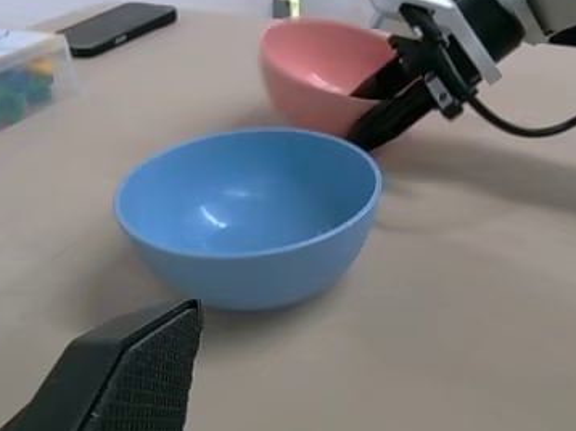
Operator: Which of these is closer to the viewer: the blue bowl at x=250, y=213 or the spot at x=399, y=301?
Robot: The spot at x=399, y=301, I think.
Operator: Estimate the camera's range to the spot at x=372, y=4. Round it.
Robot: Estimated at 36 cm.
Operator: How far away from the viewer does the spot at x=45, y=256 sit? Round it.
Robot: Roughly 38 cm from the viewpoint.
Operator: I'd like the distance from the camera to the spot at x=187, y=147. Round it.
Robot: The depth is 37 cm.
